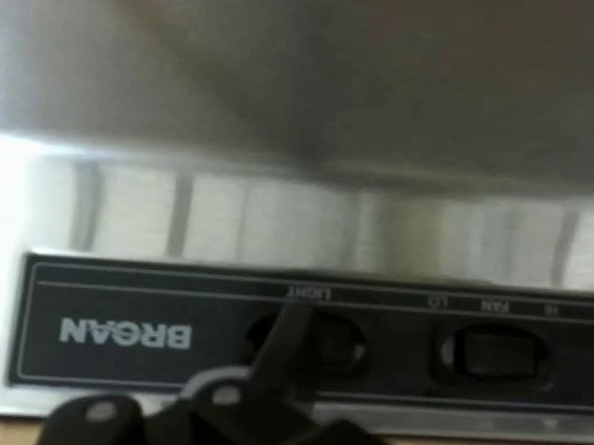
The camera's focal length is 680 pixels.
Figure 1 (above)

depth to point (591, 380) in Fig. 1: 16 centimeters
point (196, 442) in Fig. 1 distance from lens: 11 centimeters
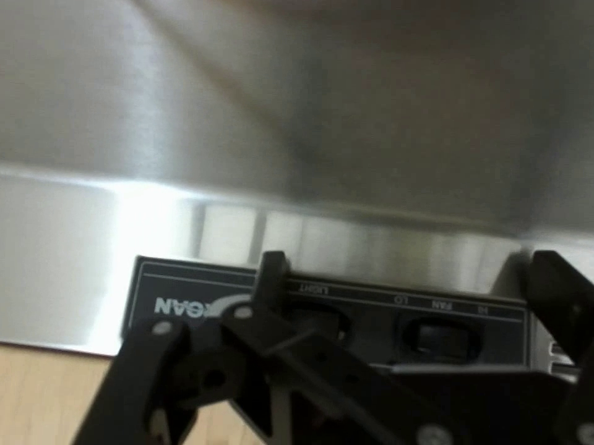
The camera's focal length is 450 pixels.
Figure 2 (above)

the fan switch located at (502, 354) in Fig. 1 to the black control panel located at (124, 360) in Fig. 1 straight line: 9 centimeters
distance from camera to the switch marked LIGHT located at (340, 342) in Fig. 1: 16 centimeters
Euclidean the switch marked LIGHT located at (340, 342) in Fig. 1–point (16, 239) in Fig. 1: 8 centimeters
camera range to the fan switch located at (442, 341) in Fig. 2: 15 centimeters
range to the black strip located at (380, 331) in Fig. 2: 16 centimeters
